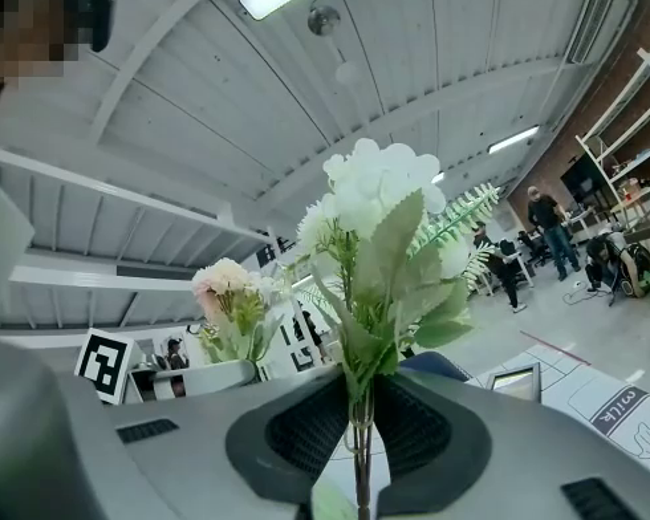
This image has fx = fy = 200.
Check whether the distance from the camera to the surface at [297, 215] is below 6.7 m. Yes
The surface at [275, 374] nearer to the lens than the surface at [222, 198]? Yes
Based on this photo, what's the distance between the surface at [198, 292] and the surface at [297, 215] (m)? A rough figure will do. About 3.2 m
